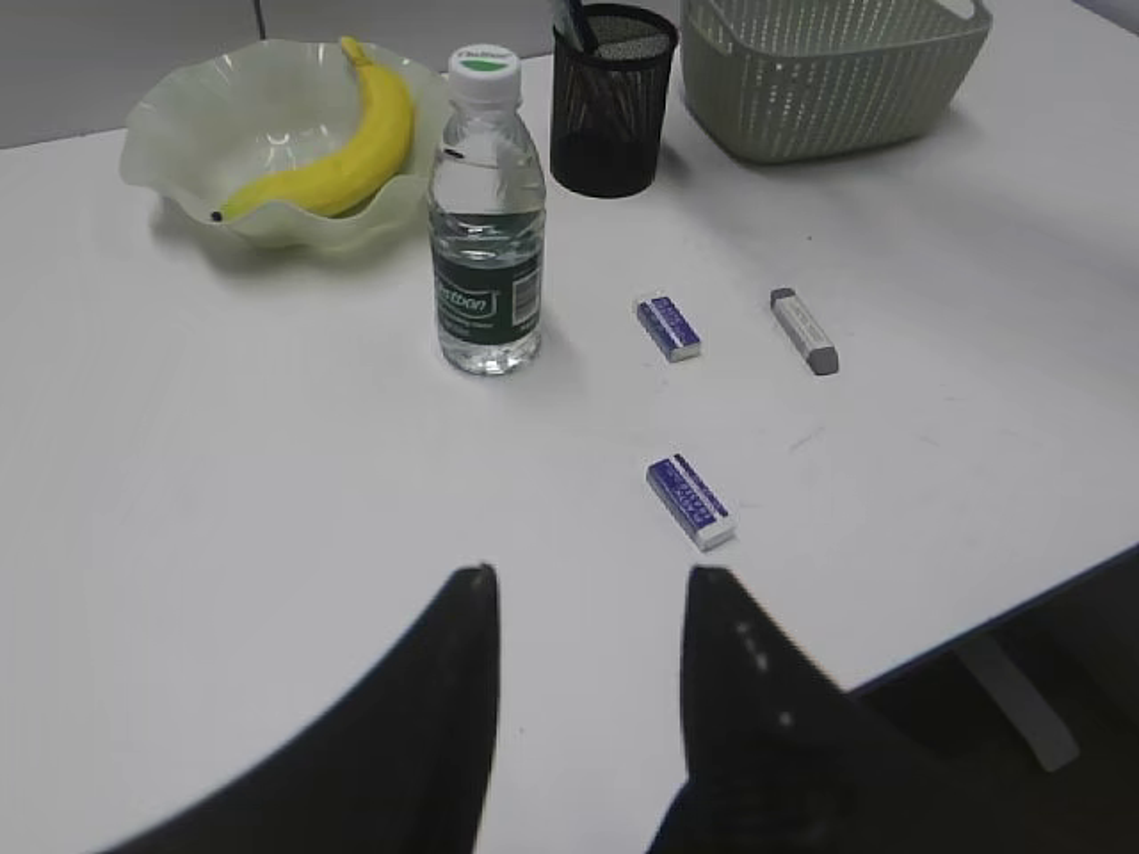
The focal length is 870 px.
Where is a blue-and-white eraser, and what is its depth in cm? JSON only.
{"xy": [673, 479], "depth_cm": 43.1}
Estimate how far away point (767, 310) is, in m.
0.539
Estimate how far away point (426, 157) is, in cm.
59.8
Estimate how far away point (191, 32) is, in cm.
61.8
